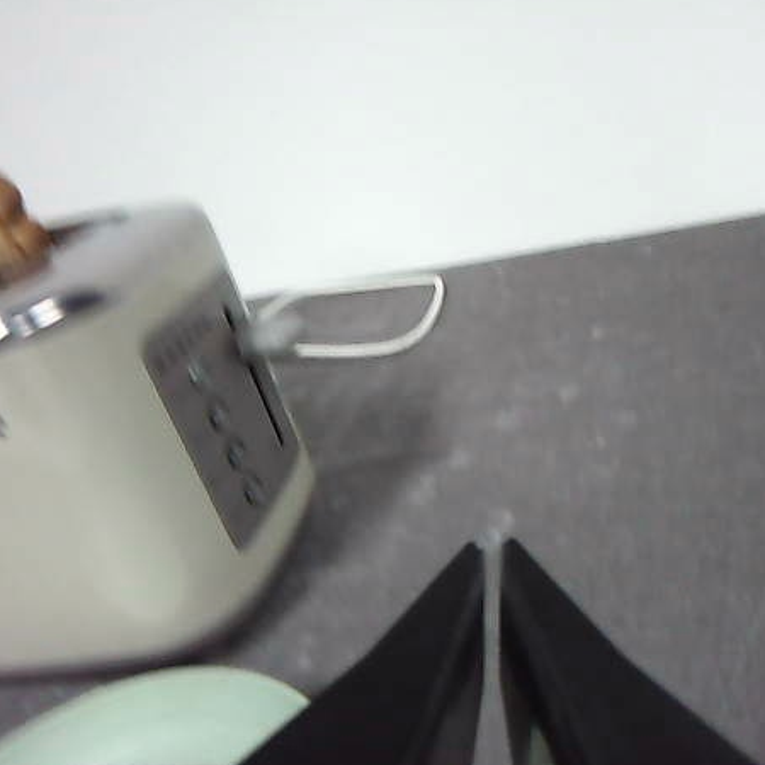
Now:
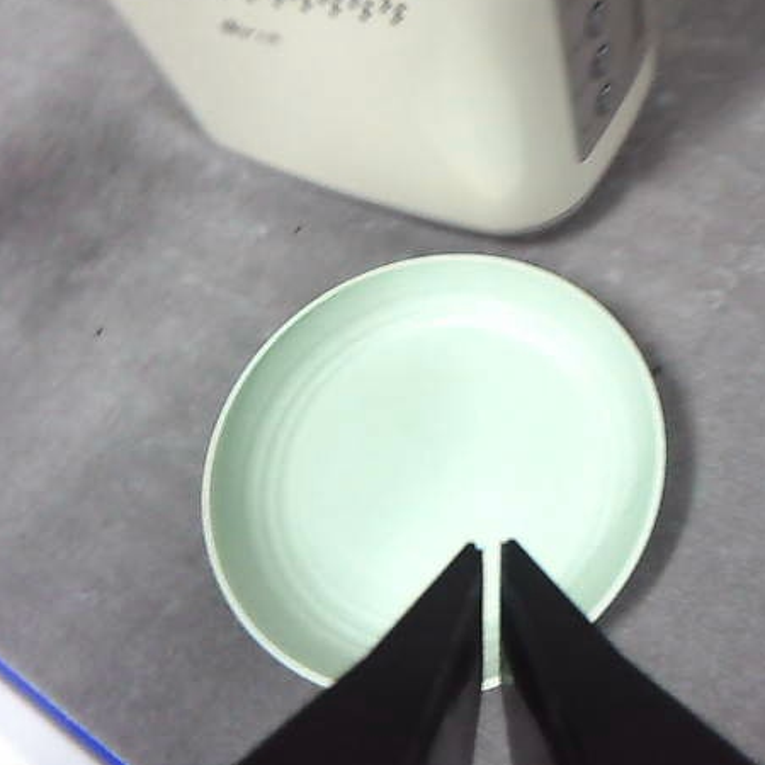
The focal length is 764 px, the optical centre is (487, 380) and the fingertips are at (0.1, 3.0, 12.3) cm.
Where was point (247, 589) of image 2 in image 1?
out of view
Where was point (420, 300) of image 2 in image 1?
[83, 753]
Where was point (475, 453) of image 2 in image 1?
out of view
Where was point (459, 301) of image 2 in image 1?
[126, 739]
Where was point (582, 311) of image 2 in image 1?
[276, 703]
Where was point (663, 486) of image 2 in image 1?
out of view
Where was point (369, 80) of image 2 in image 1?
out of view
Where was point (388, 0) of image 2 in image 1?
out of view
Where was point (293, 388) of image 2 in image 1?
out of view
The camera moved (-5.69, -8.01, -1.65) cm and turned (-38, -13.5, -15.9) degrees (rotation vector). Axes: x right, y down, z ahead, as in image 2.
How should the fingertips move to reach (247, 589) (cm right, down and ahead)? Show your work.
In image 1: out of view, so can't triangulate
Depth by eye ~ 31.7 cm
Right of the camera = (x - centre x) * depth / focal length = (247 - 487) * 31.7 / 764 = -10.0 cm
Down from the camera = (y - centre y) * depth / focal length = (589 - 380) * 31.7 / 764 = 8.7 cm
Offset = (right, down, depth) - fingertips = (-10.0, 8.7, 31.7) - (0.1, 3.0, 12.3) = (-10.1, 5.7, 19.4) cm
Would closing now pinch that exact spot? no
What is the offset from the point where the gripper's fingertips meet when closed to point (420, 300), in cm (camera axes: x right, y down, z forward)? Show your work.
In image 1: (83, 753)
Lens distortion: small
Without the rotation = (83, 753) rotated by (38, 13.5, 15.9) degrees = (299, 128)
Parallax in y = 128 - 300 = -172 px
Pixels from centre = 128 - 380 = -252 px
Depth = (focal length * move down - pixels from centre * move ahead) / parallax = (764 * (-8.01) - (-252) * (-1.65)) / (-172) = (-6119.64 - 415.8) / (-172) = -6535.44 / (-172) = 38.0 cm
Right of the camera = (x - centre x) * depth / focal length = (420 - 487) * 38.0 / 764 = -3.3 cm
Down from the camera = (y - centre y) * depth / focal length = (300 - 380) * 38.0 / 764 = -4.0 cm
Offset = (right, down, depth) - fingertips = (-3.3, -4.0, 38.0) - (0.1, 3.0, 12.3) = (-3.4, -7.0, 25.7) cm
Would closing now pinch that exact spot? no
